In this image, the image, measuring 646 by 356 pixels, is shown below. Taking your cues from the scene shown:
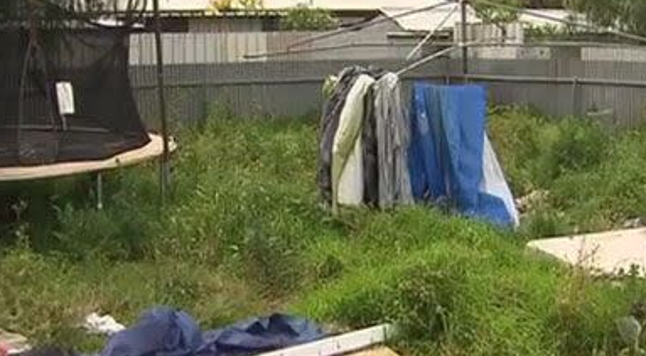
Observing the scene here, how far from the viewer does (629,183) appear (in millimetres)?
8707

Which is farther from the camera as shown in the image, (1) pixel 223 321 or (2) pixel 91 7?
(2) pixel 91 7

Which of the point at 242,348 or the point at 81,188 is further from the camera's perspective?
the point at 81,188

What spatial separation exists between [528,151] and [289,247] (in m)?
4.69

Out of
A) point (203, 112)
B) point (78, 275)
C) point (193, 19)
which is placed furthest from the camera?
point (193, 19)

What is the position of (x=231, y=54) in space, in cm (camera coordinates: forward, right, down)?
(1489, -131, -177)

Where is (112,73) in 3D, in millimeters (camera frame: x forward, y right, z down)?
(7901, -1622, -804)

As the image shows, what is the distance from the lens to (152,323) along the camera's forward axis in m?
4.29

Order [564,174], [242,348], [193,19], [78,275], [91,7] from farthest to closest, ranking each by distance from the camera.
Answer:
[193,19] > [564,174] > [91,7] > [78,275] > [242,348]

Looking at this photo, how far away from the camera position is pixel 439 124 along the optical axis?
765 centimetres

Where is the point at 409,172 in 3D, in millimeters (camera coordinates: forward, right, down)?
(7645, 626, -38)

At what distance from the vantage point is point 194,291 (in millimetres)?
5844

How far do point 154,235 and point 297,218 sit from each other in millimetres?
1063

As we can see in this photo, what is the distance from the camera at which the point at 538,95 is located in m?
13.7

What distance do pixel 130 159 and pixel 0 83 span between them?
3.58 ft

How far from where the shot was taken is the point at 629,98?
12396 millimetres

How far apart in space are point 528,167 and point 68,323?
585 cm

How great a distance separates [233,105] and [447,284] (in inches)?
333

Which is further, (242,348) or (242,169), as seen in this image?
(242,169)

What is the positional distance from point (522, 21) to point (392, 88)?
14.6 meters

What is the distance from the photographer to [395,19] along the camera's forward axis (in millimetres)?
21060

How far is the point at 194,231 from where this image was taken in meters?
6.89

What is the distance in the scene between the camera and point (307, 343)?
4.63 metres
